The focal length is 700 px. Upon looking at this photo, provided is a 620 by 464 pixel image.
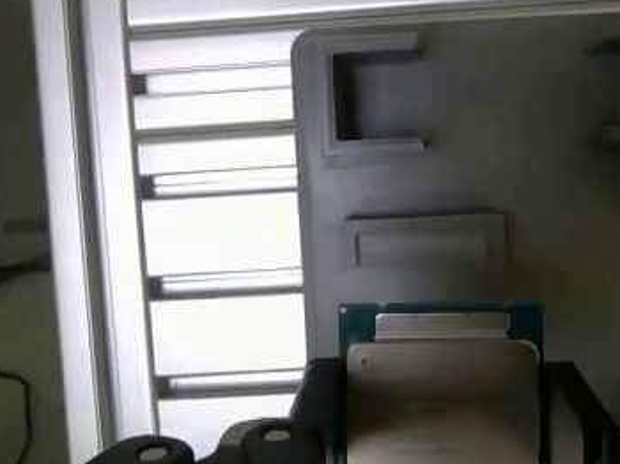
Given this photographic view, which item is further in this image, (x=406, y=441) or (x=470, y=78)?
(x=470, y=78)

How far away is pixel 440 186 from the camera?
254mm

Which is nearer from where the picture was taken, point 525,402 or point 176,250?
point 525,402

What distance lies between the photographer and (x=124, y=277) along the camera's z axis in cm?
28.4

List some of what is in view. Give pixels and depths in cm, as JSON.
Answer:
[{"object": "cpu", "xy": [443, 422], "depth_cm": 13.8}]

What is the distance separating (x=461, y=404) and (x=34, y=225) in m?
1.12

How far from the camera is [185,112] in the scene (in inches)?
10.74

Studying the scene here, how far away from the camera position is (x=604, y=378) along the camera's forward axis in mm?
255

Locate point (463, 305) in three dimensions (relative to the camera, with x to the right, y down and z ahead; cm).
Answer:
(3.3, 1.6, 14.9)

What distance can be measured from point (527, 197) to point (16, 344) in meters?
1.11

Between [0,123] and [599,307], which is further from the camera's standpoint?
[0,123]

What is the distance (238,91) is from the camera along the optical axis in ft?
0.88

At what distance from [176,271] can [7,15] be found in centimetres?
100.3

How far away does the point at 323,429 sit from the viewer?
11.5 cm

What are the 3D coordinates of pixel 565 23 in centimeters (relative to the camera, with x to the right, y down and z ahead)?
(9.3, -7.6, 24.0)

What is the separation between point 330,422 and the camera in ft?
0.39

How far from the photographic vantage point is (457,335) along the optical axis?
0.14 metres
